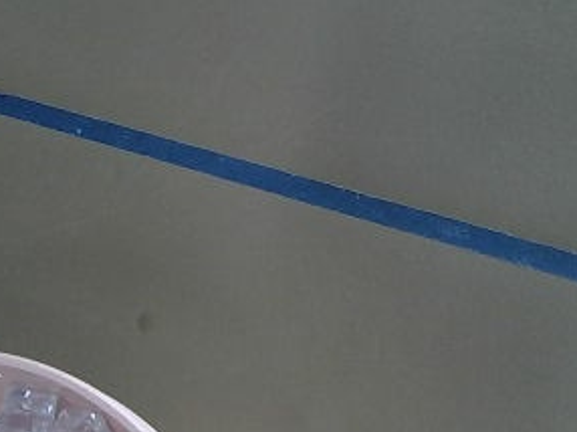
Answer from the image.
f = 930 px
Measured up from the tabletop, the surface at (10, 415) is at 5cm.
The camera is 38cm above the tabletop.
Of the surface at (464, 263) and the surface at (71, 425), the surface at (71, 425) is higher.
